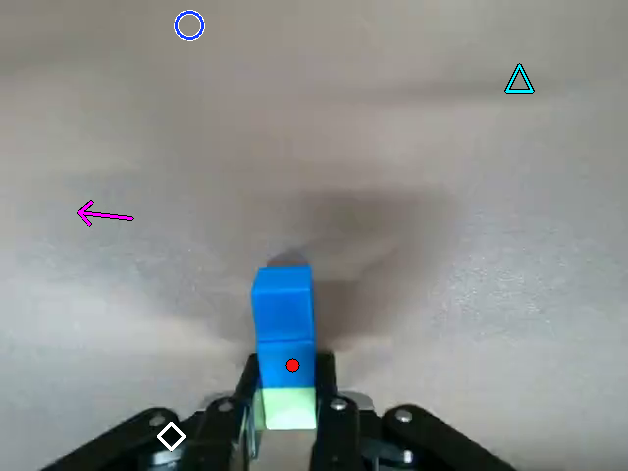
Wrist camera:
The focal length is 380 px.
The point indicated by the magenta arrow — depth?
Roughly 0.145 m.

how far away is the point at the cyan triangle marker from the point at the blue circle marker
Roughly 0.104 m.

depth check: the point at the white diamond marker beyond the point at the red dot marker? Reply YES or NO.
NO.

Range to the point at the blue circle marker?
Roughly 0.120 m.

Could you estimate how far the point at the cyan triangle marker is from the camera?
Roughly 0.114 m.

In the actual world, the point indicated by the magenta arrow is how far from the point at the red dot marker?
Roughly 0.100 m.

